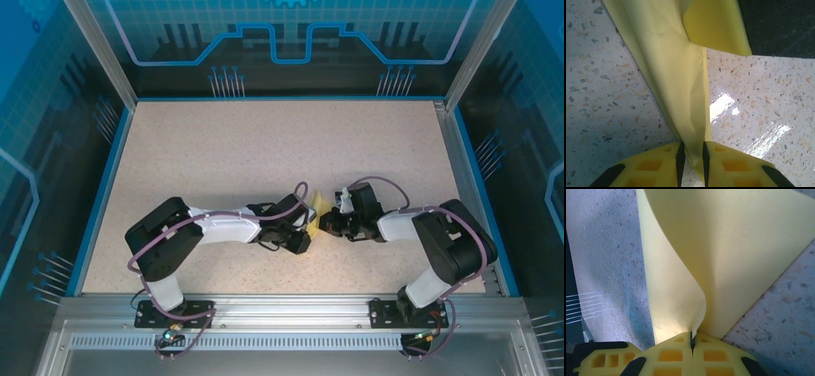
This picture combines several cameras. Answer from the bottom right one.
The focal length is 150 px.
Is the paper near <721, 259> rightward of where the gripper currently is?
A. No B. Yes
B
